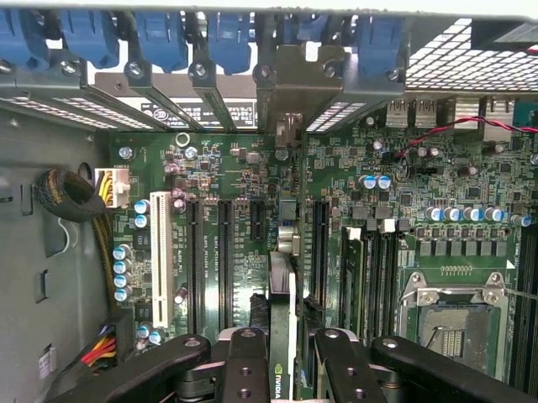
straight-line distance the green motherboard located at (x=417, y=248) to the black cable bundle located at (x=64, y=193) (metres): 0.21
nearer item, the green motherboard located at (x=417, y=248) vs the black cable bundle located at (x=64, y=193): black cable bundle
